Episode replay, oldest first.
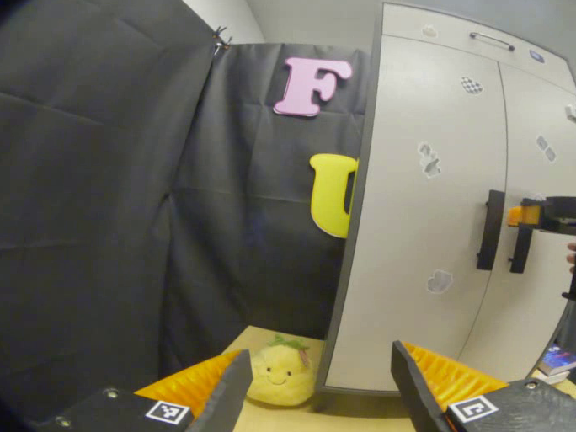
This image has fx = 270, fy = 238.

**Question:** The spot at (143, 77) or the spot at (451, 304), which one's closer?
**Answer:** spot at (451, 304)

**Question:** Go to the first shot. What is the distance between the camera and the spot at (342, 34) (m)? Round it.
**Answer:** 1.76

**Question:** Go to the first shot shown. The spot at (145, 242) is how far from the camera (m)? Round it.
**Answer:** 0.89

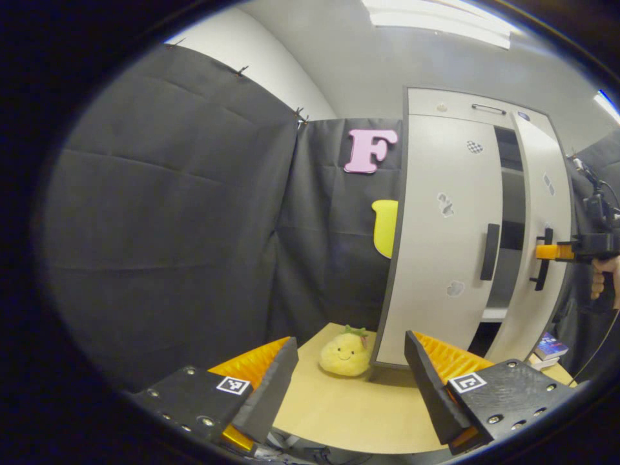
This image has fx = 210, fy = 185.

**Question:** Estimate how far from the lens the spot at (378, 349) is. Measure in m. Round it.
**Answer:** 0.48

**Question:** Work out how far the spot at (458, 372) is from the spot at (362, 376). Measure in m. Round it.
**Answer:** 0.71

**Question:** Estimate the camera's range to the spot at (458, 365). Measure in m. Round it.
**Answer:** 0.07

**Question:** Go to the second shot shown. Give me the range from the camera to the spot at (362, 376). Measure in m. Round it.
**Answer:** 0.56

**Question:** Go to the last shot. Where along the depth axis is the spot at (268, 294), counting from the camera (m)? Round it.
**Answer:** 1.12

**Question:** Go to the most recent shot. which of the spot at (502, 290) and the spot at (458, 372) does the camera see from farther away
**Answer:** spot at (502, 290)

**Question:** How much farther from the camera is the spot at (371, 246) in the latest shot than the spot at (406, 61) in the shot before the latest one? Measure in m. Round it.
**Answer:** 0.59

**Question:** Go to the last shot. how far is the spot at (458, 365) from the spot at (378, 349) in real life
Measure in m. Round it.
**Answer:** 0.52

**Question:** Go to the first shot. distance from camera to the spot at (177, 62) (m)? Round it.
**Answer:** 0.89

